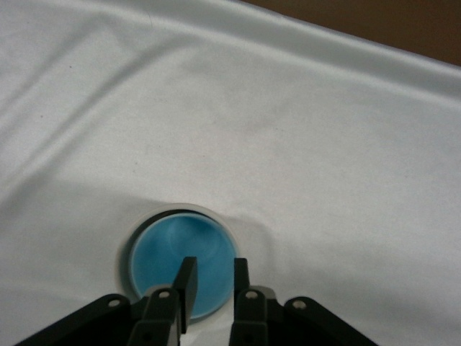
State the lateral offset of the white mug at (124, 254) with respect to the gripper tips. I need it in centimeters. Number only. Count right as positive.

-6.7

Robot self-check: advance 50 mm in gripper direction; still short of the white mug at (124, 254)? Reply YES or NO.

NO

